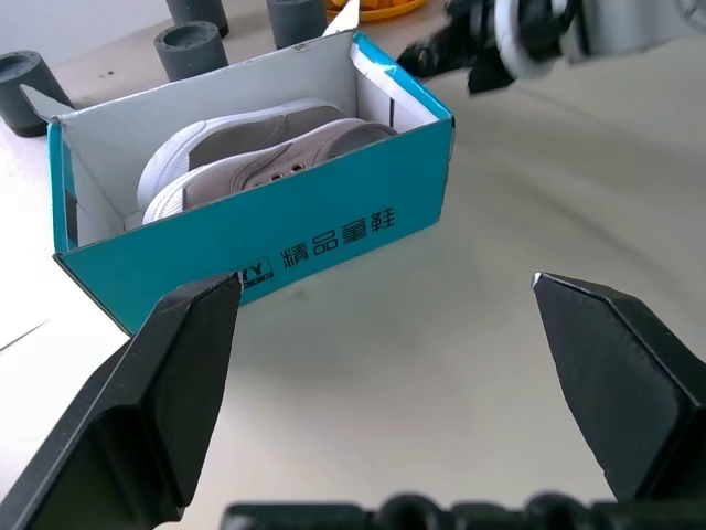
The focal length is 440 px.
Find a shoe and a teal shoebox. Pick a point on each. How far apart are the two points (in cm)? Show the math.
Shoe: pixel (238, 173), depth ≈ 25.7 cm
Teal shoebox: pixel (290, 229), depth ≈ 24.5 cm
Offset in the image plane ≈ 4.6 cm
Depth offset = 25.7 - 24.5 = 1.2 cm
Total distance = √(offset in the image plane² + depth offset²) = √(4.6² + 1.2²) = 4.8 cm
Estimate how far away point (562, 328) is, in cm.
9.1
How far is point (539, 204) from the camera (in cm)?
30.7
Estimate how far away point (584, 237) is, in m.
0.29
